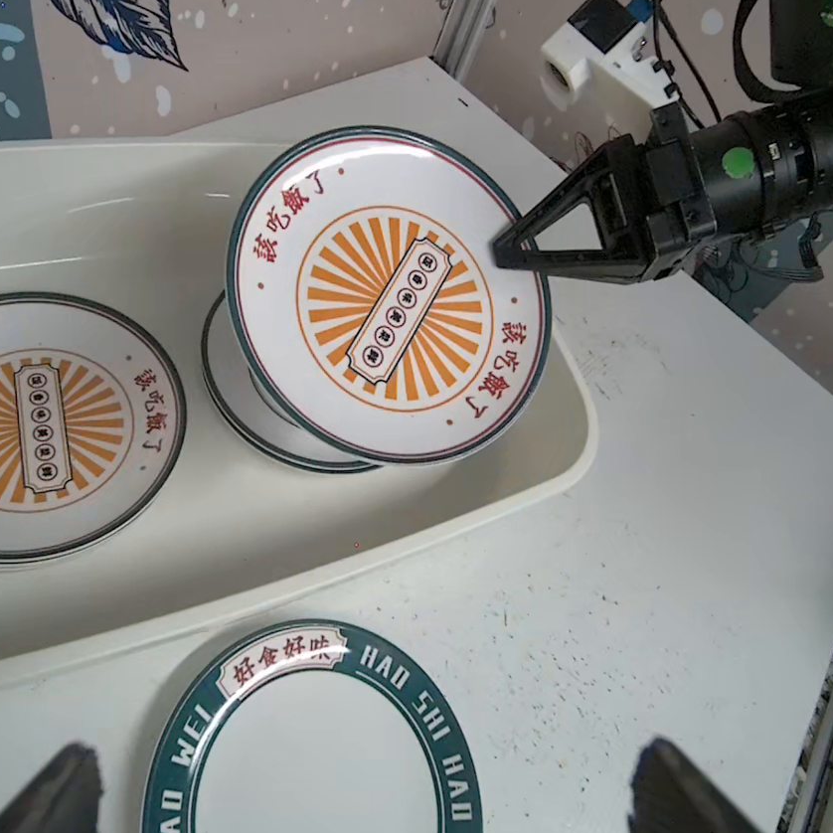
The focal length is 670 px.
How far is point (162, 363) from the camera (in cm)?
45.6
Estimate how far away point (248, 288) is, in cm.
33.5
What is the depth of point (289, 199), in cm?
35.8
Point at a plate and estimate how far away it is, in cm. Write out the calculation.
Location: (311, 801)
Edges: (143, 809), (482, 809)
Apparent span = 482 − 143 = 339 px
True span ≈ 18.0 cm
Depth = focal length × true span / apparent span = 670 × 18.0 / 339 = 35.6 cm
